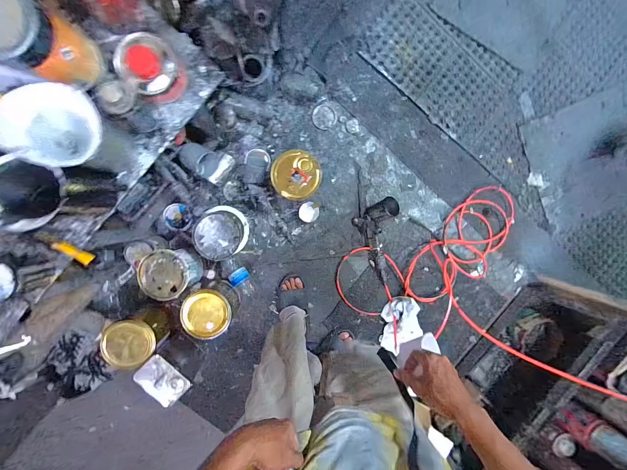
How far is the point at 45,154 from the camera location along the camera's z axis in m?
0.437

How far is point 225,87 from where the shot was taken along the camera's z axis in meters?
0.935

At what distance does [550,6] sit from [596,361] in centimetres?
133.8

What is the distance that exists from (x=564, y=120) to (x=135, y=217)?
5.483 feet

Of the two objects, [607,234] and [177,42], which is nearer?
[177,42]

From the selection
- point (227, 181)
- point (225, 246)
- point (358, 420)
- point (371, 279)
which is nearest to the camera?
point (358, 420)

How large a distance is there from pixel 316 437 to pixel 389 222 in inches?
34.17

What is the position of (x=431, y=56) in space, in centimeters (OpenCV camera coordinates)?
(46.5, -70.7, 114.6)

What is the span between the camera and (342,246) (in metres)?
1.177

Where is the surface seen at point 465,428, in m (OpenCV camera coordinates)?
(0.223, 0.284, 0.425)

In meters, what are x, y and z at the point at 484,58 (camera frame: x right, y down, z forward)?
(0.692, -0.715, 1.175)

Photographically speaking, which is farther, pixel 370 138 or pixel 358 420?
pixel 370 138

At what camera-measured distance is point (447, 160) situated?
1188 millimetres

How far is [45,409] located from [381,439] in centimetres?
126.6

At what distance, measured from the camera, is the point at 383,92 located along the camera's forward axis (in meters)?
1.149

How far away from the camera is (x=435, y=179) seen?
1188 millimetres

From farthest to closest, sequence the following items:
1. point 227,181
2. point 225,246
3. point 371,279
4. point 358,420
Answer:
point 371,279
point 227,181
point 225,246
point 358,420

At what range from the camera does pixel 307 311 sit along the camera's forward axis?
45.90 inches

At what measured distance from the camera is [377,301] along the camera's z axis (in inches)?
47.16

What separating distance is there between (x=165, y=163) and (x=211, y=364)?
30.94 inches

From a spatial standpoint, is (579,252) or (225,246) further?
(579,252)

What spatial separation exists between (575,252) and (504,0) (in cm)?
109.1

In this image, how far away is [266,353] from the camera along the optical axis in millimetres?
710
